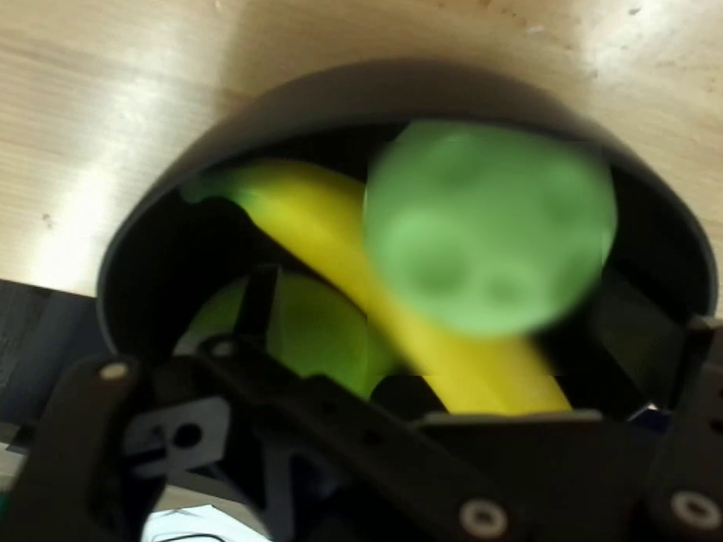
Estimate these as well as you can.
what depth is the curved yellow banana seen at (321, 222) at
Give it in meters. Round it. 0.18
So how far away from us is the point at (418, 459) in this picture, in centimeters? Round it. 8
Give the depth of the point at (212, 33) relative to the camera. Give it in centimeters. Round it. 18
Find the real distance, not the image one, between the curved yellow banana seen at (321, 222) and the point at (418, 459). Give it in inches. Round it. 4
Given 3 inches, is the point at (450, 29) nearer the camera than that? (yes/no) No.
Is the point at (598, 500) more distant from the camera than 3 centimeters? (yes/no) Yes.
